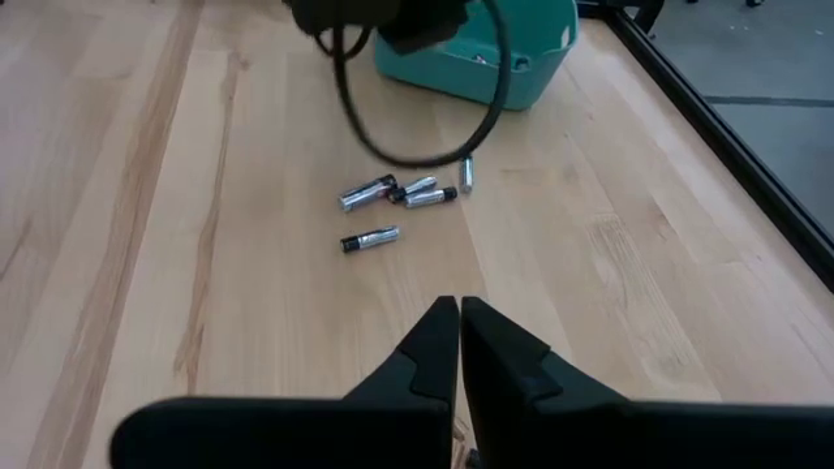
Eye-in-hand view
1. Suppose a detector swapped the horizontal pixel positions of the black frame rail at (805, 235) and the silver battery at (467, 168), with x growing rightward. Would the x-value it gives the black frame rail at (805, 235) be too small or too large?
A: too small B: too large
A
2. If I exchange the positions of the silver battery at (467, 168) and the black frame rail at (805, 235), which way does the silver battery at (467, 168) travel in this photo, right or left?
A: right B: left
A
